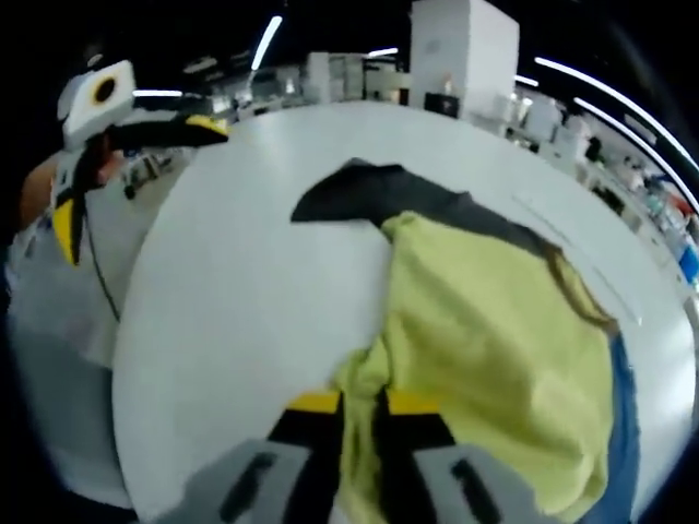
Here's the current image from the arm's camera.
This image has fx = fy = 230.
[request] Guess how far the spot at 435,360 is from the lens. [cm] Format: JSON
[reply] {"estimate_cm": 12.3}
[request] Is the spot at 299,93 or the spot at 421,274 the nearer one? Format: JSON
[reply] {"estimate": "spot at 421,274"}
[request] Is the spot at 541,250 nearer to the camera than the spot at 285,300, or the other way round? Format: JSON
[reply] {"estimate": "spot at 285,300"}
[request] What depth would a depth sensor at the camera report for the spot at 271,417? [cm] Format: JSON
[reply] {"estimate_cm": 10.8}
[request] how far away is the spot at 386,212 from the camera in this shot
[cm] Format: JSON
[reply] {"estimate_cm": 22.9}
